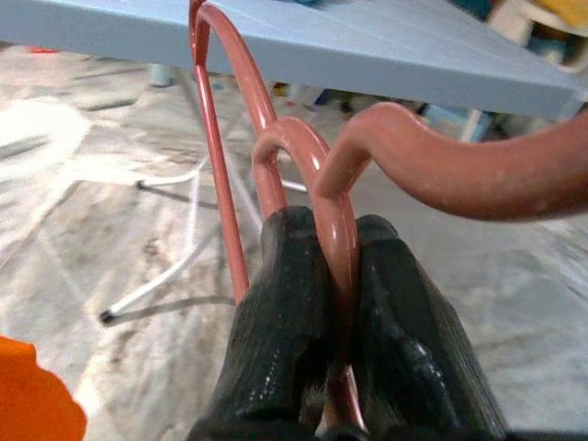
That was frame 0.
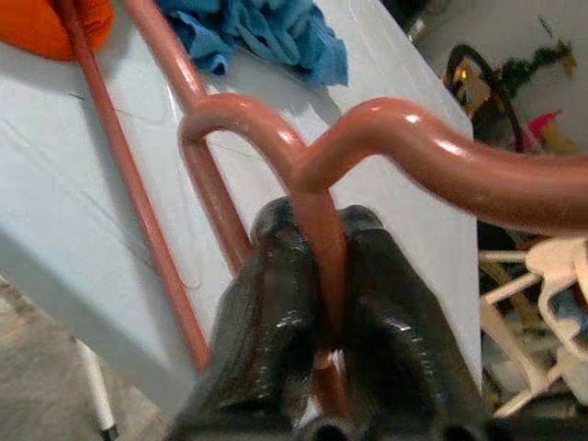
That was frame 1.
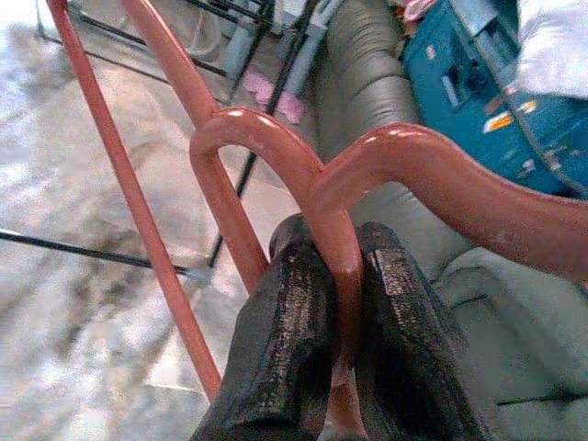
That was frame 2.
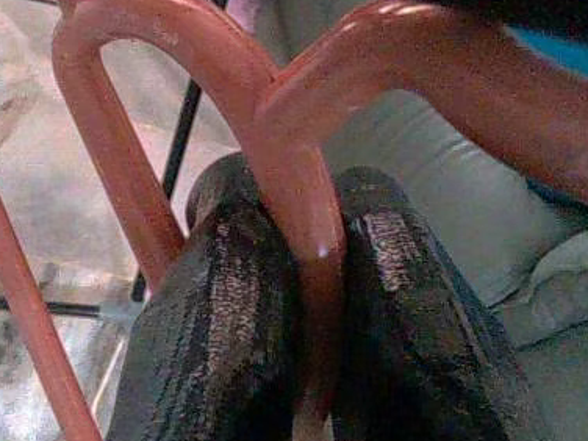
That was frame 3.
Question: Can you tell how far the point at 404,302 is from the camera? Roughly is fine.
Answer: ~67 millimeters

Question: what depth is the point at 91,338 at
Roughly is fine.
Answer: ~841 millimeters

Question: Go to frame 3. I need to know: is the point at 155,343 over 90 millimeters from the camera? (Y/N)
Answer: N

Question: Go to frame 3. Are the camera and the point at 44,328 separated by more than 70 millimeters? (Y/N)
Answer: Y

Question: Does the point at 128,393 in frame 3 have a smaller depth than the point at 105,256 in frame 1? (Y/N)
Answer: Y

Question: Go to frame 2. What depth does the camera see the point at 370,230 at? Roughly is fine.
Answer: ~81 millimeters

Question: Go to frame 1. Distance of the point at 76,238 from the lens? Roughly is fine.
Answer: ~144 millimeters

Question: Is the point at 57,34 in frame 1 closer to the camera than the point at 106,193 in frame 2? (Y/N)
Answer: Y

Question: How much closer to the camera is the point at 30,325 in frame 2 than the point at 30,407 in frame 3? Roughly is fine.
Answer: 103 millimeters

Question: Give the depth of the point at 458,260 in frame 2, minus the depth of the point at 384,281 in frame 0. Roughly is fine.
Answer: 573 millimeters

